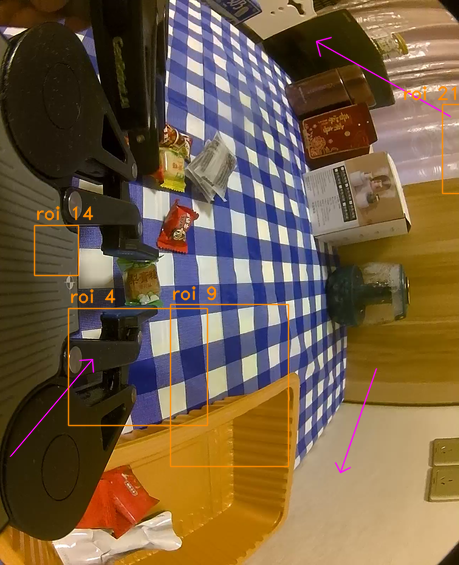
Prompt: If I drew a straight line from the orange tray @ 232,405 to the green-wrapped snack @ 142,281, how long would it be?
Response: My estimate is 10.3 centimetres.

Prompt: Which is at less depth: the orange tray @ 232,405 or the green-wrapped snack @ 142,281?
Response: Pretty sure it's the green-wrapped snack.

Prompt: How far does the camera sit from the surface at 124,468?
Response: That's 14.4 centimetres.

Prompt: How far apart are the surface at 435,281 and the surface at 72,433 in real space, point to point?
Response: Approximately 63.7 centimetres.

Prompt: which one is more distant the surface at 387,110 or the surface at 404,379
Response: Probably the surface at 387,110.

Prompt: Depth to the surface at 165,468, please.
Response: Looks like 19.0 centimetres.

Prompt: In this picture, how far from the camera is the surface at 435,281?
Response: It's roughly 42.6 centimetres from the lens.

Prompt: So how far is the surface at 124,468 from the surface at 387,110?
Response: Estimated: 183.1 centimetres.

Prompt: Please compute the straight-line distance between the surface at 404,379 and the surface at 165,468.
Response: About 57.5 centimetres.

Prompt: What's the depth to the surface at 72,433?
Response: It's roughly 5.1 centimetres from the lens.

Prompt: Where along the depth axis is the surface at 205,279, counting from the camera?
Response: Its depth is about 25.3 centimetres.

